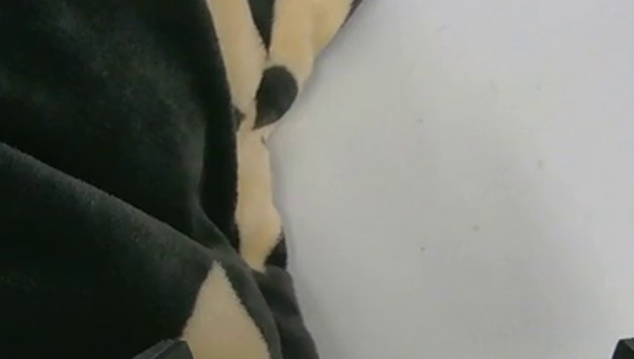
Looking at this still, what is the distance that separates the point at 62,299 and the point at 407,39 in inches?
9.12

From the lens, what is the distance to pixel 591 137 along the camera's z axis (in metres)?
0.328

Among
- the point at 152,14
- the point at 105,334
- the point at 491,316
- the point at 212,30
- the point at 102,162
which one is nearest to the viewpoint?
the point at 105,334

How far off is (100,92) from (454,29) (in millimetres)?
201

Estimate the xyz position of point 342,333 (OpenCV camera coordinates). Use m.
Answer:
(0.012, 0.066, 0.308)

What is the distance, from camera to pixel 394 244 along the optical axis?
32.0 centimetres

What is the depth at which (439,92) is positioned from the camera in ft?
1.131

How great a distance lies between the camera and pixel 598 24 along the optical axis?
1.145ft

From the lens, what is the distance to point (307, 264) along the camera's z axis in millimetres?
321

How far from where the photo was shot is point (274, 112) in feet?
1.050

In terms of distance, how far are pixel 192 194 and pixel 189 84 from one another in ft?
0.117

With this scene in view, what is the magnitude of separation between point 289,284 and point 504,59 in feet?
0.493

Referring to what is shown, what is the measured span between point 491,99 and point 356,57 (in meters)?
0.068

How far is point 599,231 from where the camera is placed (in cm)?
31.2

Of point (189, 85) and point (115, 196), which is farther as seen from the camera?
point (189, 85)

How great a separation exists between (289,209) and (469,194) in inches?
3.23

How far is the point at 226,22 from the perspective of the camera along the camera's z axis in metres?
0.275

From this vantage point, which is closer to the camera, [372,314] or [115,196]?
[115,196]

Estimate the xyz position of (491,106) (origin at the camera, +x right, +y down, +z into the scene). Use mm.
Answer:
(83, -35, 339)

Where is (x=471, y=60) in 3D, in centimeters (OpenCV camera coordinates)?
(7.5, -5.7, 34.9)

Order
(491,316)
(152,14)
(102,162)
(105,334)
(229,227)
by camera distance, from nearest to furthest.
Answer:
(105,334) → (102,162) → (152,14) → (229,227) → (491,316)

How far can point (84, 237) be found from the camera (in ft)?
0.592

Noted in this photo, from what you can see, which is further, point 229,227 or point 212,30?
point 229,227
